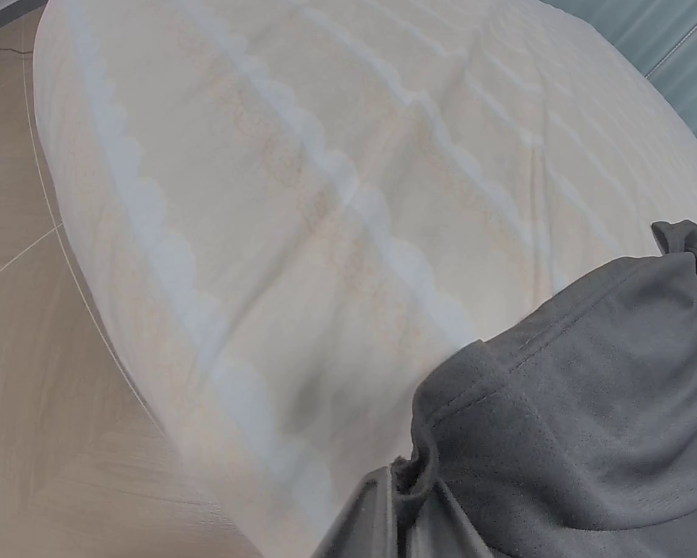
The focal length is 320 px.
Query: Need the camera-distance difference: the point at (353, 169) minus the point at (412, 435).
Result: 42 millimeters
Query: I want the depth gap: how far behind the point at (286, 368) is the point at (651, 107)?
Result: 358 millimeters
Query: What is the distance between the camera and the point at (581, 194)?
Result: 179 millimeters
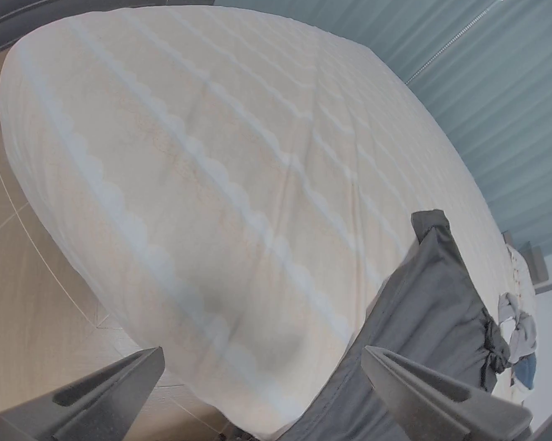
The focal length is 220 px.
Query: Need the camera-distance difference: the point at (415, 303) minus the point at (216, 248).
Result: 71 millimeters
Query: I want the depth gap: how far behind the point at (373, 366) is the point at (430, 77)?
Result: 968 millimeters
Query: What is the distance between the camera and the point at (93, 178)?
Result: 120 millimeters
